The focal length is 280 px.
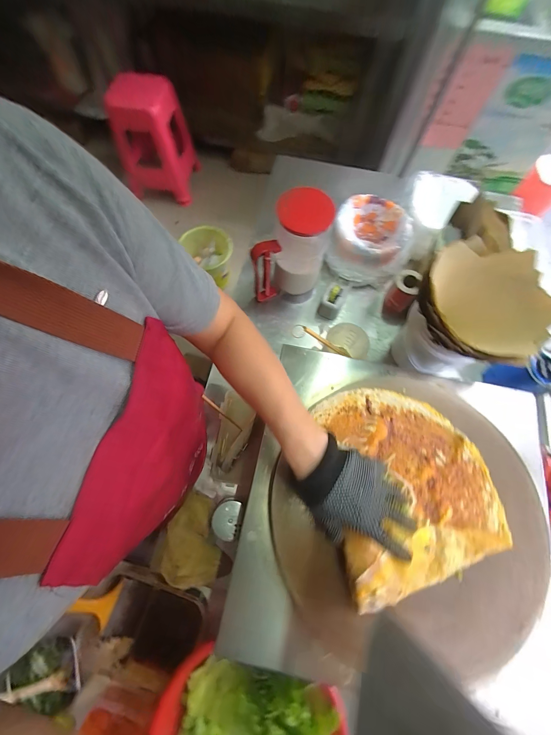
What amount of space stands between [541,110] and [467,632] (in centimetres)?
160.4

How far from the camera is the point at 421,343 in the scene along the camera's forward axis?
1.985 feet

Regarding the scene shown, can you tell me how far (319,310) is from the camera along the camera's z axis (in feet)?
2.464

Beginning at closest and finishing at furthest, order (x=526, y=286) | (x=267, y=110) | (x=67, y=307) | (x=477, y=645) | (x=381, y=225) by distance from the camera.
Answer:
(x=67, y=307) → (x=477, y=645) → (x=526, y=286) → (x=381, y=225) → (x=267, y=110)

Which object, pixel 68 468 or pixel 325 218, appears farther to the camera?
pixel 325 218

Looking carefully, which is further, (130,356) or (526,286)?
(526,286)

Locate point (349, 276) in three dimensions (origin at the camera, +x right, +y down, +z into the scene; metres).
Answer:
(0.203, -0.249, 0.771)

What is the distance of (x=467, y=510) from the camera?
408 mm

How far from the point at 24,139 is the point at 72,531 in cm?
25.7

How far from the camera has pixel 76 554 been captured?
206 millimetres

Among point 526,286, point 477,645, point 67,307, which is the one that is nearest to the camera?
point 67,307

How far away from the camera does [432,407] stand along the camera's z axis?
47.0 centimetres

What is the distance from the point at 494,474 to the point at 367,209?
705mm

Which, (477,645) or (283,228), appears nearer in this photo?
(477,645)

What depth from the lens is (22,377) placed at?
17.4 centimetres

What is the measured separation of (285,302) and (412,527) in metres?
0.569

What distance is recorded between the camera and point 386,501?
0.316 metres

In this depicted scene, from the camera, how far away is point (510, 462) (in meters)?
0.452

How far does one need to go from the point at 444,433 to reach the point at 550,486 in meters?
0.302

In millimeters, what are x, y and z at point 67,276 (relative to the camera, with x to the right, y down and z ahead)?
(-143, -62, 192)

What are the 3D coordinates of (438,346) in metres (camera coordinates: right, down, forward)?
(0.319, -0.041, 0.548)

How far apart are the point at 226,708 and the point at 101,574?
401 mm

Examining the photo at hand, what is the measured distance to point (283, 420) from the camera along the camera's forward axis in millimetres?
308
